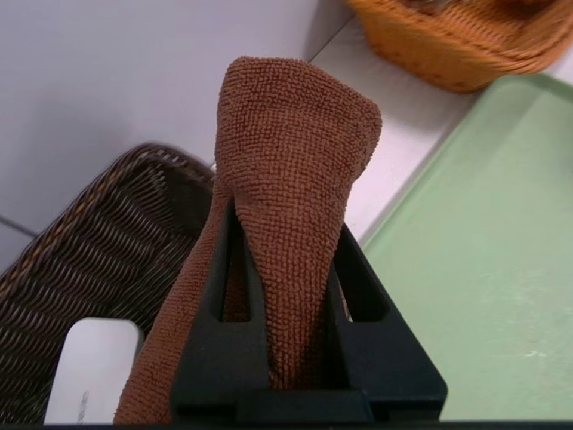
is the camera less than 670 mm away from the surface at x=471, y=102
yes
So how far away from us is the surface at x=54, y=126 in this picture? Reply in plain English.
In this image, the depth of the surface at x=54, y=126 is roughly 217 mm.
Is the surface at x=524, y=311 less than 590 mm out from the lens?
yes
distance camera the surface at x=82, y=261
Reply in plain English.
The distance between the lens and the surface at x=82, y=261 is 275 mm.
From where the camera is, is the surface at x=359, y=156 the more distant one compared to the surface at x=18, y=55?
no
